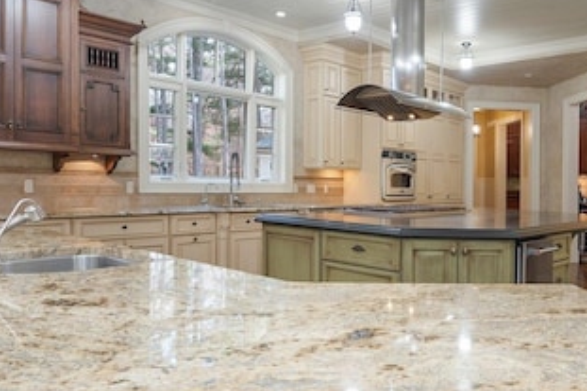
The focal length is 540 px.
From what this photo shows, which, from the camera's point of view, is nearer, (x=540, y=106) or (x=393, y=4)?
(x=393, y=4)

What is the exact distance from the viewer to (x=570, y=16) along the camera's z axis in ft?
16.3

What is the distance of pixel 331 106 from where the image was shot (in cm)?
616

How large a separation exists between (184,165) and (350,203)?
2136 millimetres

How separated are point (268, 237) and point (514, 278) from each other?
68.6 inches

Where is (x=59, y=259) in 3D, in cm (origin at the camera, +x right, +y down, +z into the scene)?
(-86, 24, 216)

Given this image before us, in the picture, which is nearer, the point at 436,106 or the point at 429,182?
the point at 436,106

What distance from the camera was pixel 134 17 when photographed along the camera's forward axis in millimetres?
4949

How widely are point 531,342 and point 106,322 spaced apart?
2.57 feet

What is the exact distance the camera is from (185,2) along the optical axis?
5.22 meters

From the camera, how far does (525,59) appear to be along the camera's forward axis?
6.11 m

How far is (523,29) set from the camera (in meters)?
5.44

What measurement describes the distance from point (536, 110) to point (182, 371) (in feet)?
25.7

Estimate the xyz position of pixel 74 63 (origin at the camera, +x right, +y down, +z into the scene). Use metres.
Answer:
(-1.55, -0.97, 4.11)

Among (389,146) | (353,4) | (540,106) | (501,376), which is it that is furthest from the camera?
(540,106)

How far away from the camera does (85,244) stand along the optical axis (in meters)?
2.45

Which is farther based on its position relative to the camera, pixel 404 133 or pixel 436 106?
pixel 404 133

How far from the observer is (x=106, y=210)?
445 centimetres

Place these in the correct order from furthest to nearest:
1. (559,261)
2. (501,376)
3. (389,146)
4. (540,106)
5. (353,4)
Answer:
(540,106), (389,146), (353,4), (559,261), (501,376)

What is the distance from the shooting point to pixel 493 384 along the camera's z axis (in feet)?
2.31

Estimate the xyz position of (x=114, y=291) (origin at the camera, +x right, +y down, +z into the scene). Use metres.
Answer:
(-0.42, 0.23, 1.38)

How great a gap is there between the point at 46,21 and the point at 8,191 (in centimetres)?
128

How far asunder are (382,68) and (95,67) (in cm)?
327
